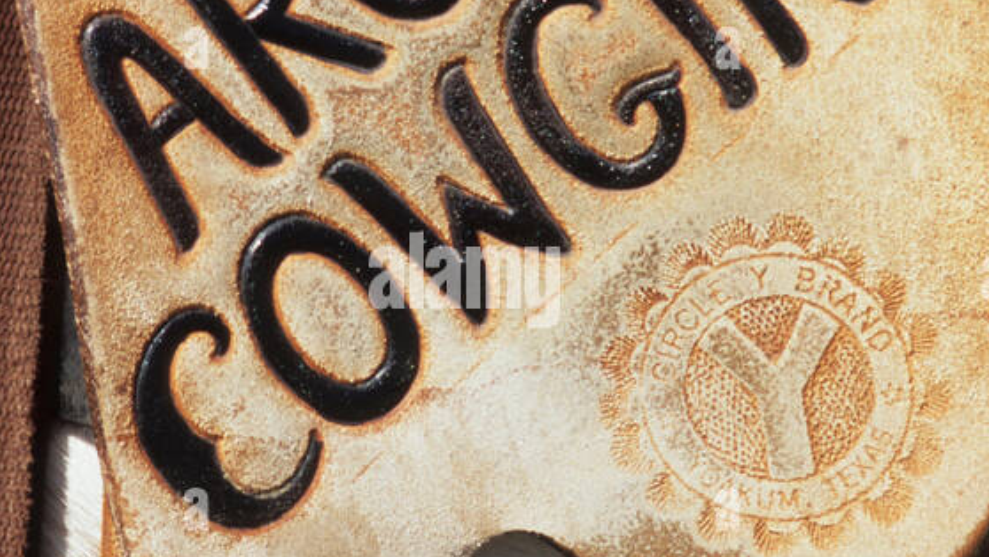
Question: How far should the jaws open to grab the circular maker's stamp?
Answer: A gripper closing on the circular maker's stamp needs an opening of about 0.070 m.

